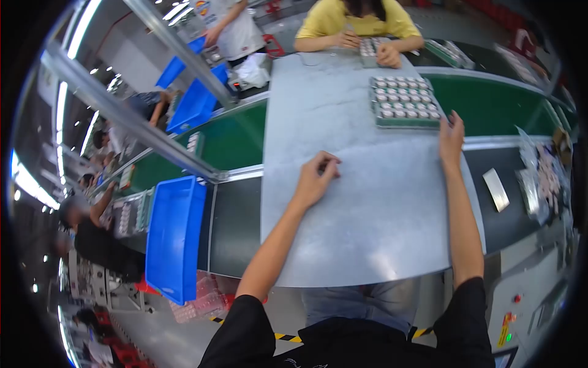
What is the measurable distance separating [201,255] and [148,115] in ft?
4.80

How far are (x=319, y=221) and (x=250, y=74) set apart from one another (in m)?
0.65

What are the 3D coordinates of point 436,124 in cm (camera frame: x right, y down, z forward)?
(35.7, -15.8, 37.8)

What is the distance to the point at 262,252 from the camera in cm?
36.9

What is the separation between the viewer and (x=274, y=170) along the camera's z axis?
50.9cm

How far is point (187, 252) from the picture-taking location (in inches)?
18.70

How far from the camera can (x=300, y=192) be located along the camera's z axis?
398 mm

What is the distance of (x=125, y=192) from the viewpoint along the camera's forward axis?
40.09 inches

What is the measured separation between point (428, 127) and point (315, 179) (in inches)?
13.00

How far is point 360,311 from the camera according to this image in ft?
1.42

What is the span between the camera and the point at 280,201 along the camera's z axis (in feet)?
1.53

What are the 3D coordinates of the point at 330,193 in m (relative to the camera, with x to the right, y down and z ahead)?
(0.071, 0.020, 0.429)

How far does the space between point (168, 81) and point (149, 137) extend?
0.62 m

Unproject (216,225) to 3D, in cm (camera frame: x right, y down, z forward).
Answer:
(-26.4, 13.0, 54.6)

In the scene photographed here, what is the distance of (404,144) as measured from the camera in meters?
0.41

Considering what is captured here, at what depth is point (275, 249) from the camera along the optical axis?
0.37m
